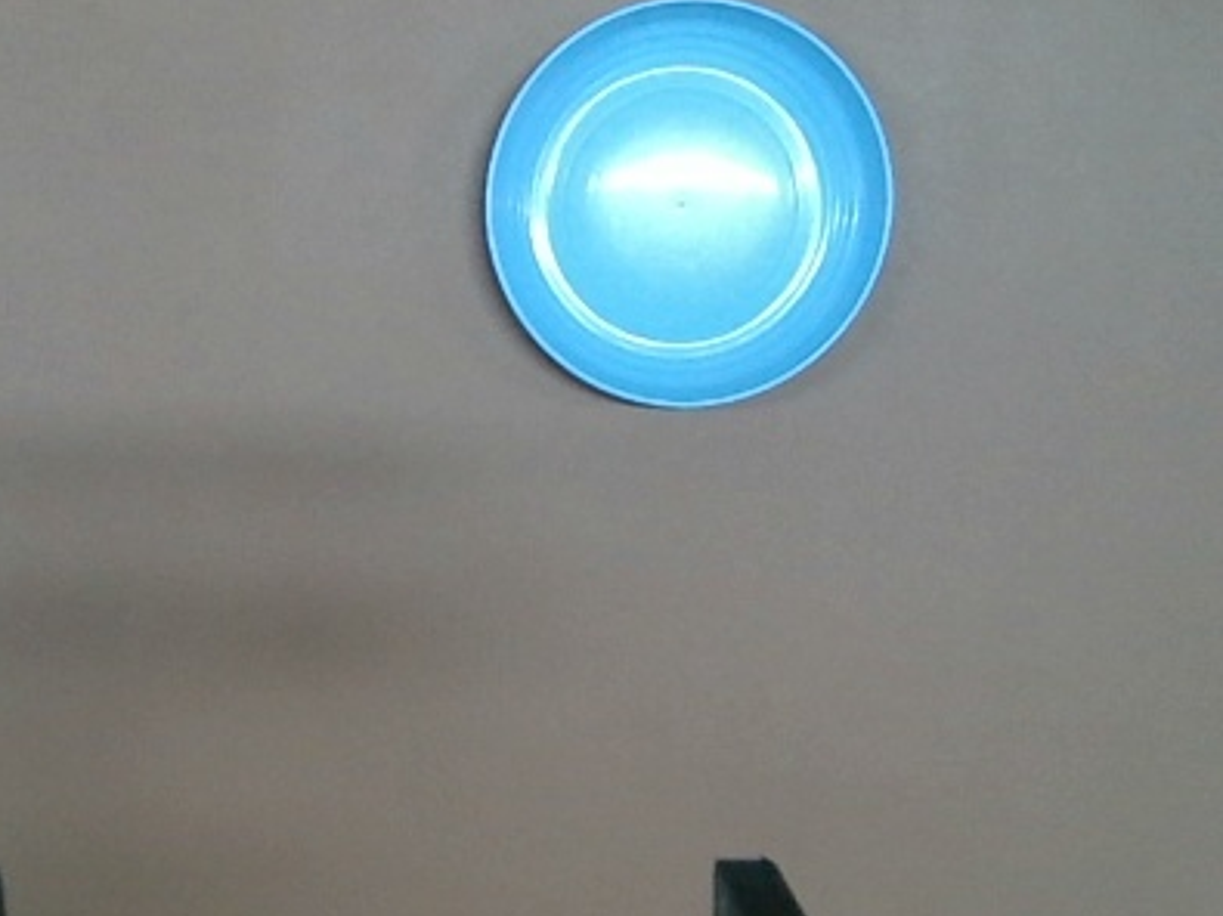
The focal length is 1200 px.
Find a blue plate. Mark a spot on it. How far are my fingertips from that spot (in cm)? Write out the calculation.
Where the fingertips would meet: pixel (364, 880), depth ≈ 16.4 cm
Blue plate: pixel (688, 190), depth ≈ 59.9 cm
Ahead = object depth − fingertip depth = 59.9 − 16.4 = 43.5 cm
Right of the fingertips ≈ 13.4 cm
Down from the fingertips ≈ -18.7 cm
Distance = √(ahead² + right² + down²) = √(43.5² + 13.4² + (-18.7)²) = 49.2 cm
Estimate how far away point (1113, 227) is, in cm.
59.8
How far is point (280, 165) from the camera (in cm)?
61.0
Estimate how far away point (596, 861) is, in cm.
65.8
